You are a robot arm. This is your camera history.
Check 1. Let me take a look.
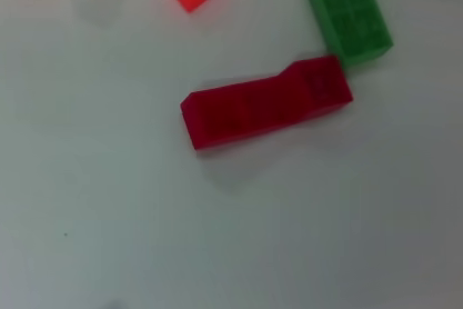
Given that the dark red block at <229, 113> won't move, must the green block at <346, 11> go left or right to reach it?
left

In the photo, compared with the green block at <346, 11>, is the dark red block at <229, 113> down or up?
down

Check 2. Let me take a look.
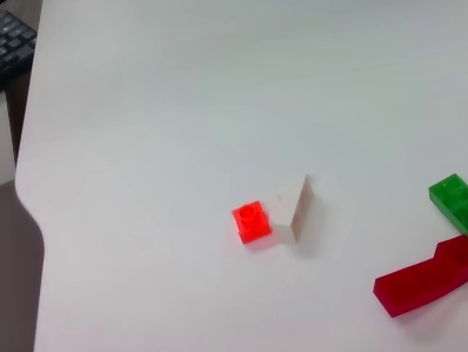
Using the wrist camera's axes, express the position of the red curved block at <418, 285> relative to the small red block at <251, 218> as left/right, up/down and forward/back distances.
7.2 cm right, 2.0 cm down and 4.2 cm back

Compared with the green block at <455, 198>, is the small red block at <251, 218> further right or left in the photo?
left

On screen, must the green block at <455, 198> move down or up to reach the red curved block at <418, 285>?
down

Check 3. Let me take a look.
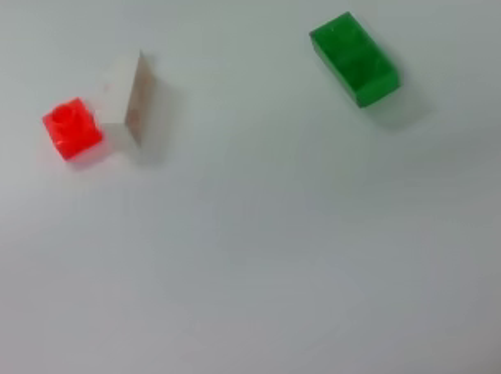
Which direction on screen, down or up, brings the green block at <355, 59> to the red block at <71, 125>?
down

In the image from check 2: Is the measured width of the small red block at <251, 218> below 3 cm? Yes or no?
yes

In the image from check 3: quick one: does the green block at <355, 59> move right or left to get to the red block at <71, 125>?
left

